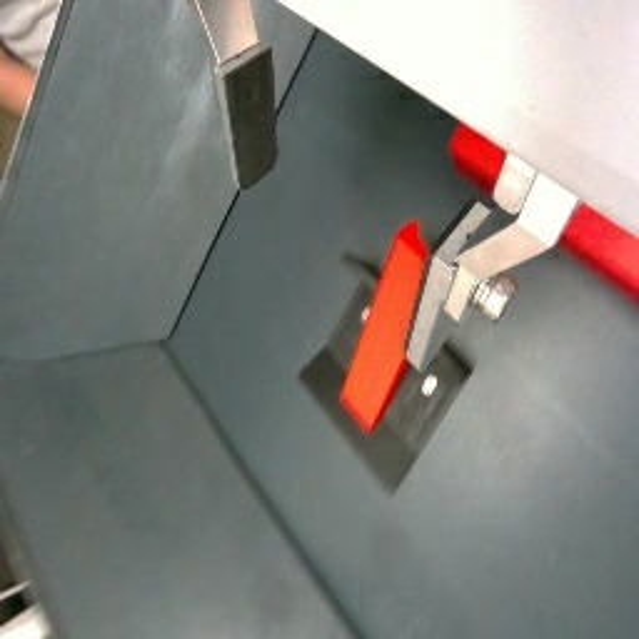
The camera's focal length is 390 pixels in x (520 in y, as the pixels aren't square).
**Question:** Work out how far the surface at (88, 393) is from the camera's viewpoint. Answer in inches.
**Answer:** about 18.3 inches

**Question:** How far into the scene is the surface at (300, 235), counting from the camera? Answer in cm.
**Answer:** about 42.0 centimetres

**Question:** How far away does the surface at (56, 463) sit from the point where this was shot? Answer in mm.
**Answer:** about 428 millimetres

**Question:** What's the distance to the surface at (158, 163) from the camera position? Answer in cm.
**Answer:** about 42.6 centimetres

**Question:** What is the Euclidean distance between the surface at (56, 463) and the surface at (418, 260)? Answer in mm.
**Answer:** about 420 millimetres

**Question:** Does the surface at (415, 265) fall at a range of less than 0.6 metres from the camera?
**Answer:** yes

